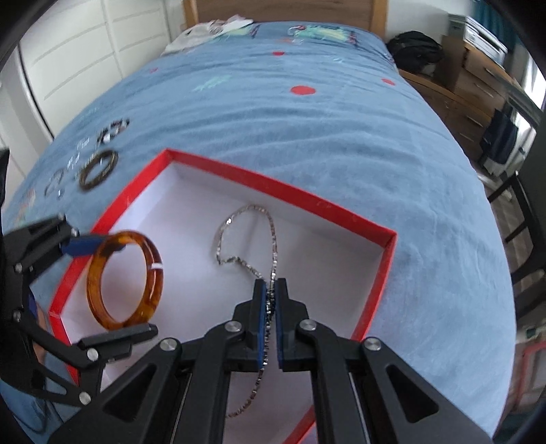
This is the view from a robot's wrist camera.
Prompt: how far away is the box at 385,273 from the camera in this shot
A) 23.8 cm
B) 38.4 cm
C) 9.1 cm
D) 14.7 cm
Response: C) 9.1 cm

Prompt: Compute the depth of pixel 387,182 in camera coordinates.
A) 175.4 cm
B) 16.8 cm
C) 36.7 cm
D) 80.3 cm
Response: B) 16.8 cm

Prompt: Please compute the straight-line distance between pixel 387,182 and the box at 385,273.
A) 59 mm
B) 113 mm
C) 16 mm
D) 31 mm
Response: B) 113 mm

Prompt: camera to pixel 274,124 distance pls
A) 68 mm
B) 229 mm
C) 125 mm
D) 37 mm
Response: B) 229 mm

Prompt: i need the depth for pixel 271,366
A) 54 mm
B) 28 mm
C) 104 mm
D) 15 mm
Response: C) 104 mm

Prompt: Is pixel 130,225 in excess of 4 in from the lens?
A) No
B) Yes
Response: B) Yes

